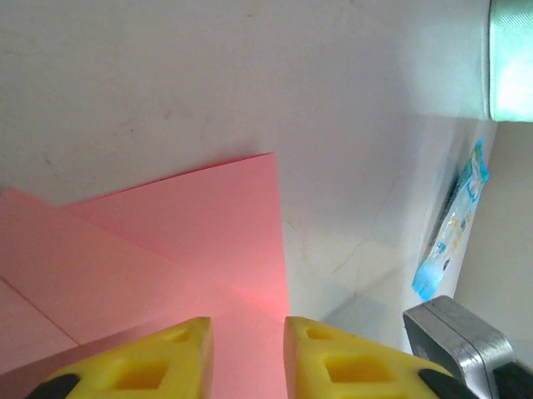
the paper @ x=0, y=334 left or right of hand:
Left
